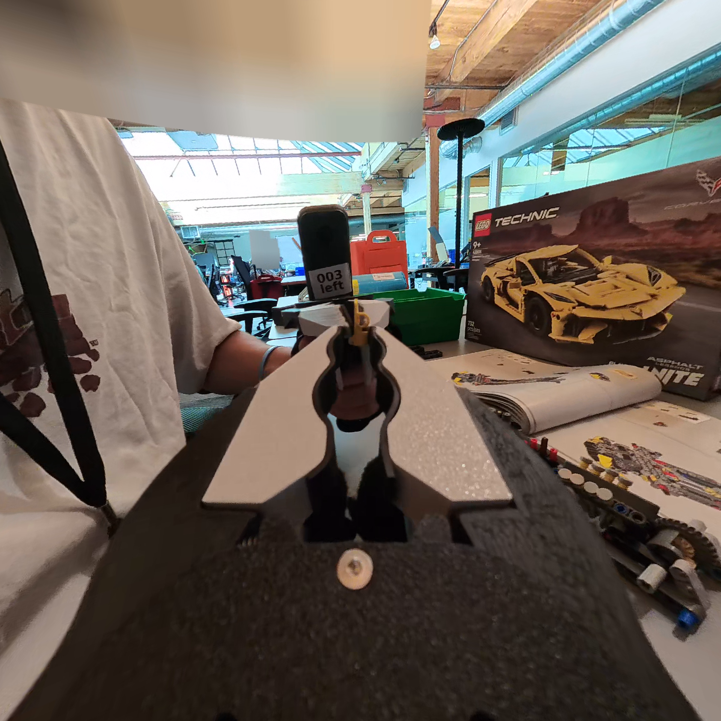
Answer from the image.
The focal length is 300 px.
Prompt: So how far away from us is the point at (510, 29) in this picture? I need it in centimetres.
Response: 332.7 cm.

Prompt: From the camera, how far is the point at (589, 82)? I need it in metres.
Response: Its depth is about 3.612 m.

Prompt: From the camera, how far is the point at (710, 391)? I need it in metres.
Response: Estimated at 0.350 m.

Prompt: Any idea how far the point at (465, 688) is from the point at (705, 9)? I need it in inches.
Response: They're about 201.1 in apart.

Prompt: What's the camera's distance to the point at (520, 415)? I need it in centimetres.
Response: 31.4 cm from the camera.

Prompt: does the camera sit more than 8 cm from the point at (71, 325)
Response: Yes

